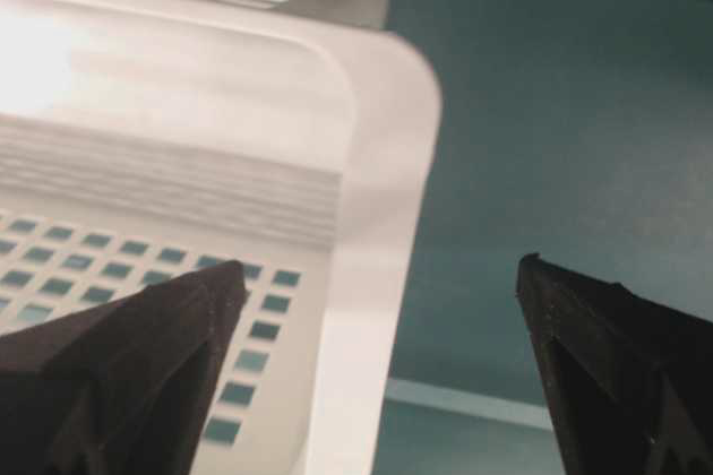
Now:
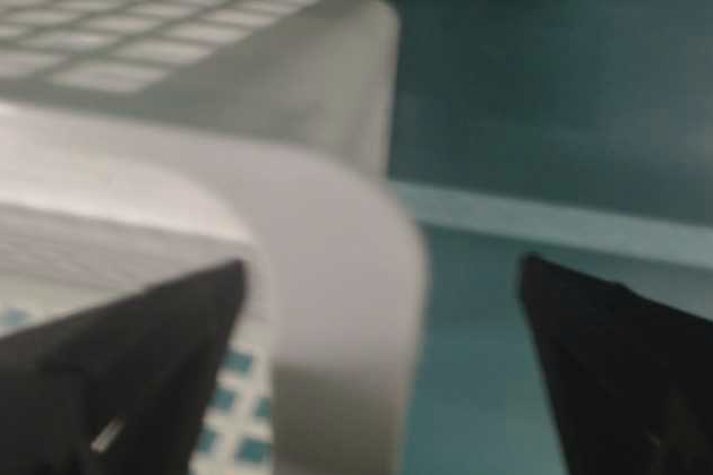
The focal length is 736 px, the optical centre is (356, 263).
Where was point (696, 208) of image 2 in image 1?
[514, 391]
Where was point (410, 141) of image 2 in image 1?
hidden
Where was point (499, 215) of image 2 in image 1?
[400, 389]
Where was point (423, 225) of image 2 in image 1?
hidden
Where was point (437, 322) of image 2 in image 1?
hidden
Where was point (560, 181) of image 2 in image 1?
[436, 373]
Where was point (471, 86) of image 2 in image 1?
hidden
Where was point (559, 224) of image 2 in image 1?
[436, 396]
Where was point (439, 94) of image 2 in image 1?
hidden
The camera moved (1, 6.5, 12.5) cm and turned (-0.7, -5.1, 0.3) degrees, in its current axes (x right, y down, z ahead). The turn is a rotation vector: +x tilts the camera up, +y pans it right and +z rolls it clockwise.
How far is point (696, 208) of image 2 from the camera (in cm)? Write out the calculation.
Same point in image 1: (514, 391)
Lens distortion: small
Without the rotation = (514, 391) rotated by (0.7, 5.1, -0.3) degrees = (584, 384)
Shift in y = 384 - 208 = 176 px
Pixels from centre = 384 - 263 = 121 px
Depth = (focal length * move down - pixels from centre * move ahead) / shift = (736 * 6.5 - 121 * 12.5) / 176 = (4784 - 1512.5) / 176 = 3271.5 / 176 = 18.6 cm
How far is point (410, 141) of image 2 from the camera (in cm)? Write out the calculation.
Same point in image 1: hidden, so can't triangulate
Depth ≈ 19.5 cm
